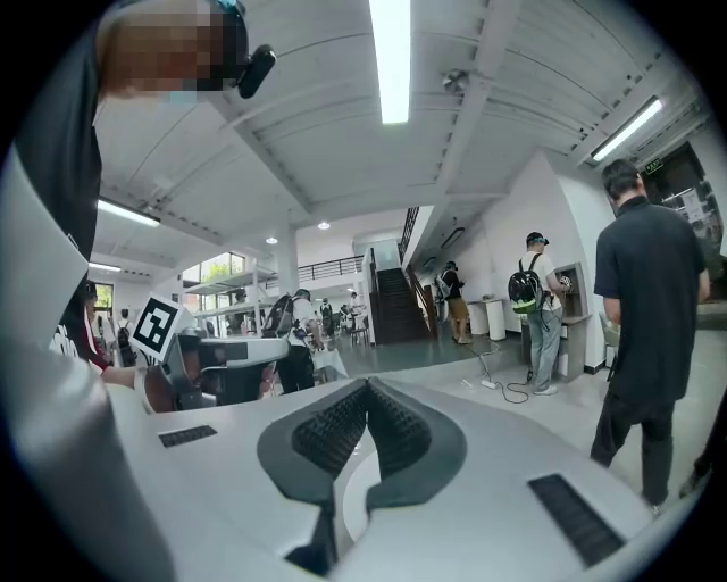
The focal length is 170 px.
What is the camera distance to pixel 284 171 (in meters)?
1.78

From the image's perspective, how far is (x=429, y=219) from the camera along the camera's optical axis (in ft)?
10.10

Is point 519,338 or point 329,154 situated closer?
point 329,154

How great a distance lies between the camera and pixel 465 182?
2306 mm

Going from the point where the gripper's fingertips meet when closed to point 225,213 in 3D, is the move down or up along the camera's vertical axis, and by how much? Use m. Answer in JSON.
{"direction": "up", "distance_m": 1.372}

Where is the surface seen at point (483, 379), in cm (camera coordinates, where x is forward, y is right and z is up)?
(197.8, 161.2, -120.3)

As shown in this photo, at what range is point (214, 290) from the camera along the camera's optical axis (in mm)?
2584

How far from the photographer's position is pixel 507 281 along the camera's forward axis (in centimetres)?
275.4

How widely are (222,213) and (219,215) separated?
0.10 meters

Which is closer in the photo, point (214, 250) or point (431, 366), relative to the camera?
point (431, 366)

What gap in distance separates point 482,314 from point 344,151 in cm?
385.7

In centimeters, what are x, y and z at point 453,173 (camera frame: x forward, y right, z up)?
(189.4, 116.0, 160.4)

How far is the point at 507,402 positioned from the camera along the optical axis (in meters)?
1.32

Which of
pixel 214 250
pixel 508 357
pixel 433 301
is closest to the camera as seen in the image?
pixel 508 357

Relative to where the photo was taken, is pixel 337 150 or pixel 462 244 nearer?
pixel 337 150

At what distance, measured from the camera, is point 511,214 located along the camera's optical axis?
7.570 ft

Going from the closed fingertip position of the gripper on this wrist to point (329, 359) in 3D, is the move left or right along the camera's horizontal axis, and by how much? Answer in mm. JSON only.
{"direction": "left", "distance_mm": 470}

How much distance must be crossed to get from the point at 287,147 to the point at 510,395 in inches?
145.82

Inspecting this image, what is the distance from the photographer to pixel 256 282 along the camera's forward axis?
201.8cm

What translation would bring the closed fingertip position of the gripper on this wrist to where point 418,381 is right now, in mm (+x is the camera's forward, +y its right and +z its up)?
(2129, 734, -1210)

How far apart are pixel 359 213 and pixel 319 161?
1.00 metres

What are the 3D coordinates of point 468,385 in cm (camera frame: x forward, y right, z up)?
(192.8, 134.3, -124.0)

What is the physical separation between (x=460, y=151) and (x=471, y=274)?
10.692 ft

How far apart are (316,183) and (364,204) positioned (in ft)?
2.52

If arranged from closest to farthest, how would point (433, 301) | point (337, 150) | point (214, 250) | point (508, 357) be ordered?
point (337, 150), point (508, 357), point (214, 250), point (433, 301)

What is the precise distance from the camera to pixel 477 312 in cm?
338.0

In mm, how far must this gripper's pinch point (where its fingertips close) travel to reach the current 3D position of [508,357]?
3006
